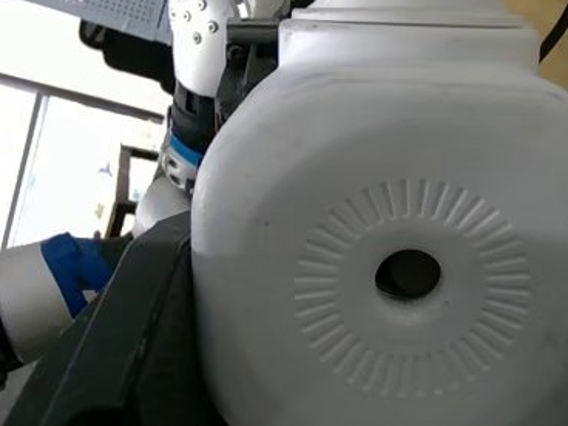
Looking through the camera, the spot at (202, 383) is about 3.4 inches away.
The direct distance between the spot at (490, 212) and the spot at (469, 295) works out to 0.4 inches.
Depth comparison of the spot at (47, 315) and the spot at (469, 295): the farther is the spot at (47, 315).
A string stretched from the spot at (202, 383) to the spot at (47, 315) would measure 11.6 inches.
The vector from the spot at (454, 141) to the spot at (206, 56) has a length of 11.3 inches.
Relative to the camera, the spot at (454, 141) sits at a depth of 2.7 inches.
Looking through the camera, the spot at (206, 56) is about 13.3 inches away.
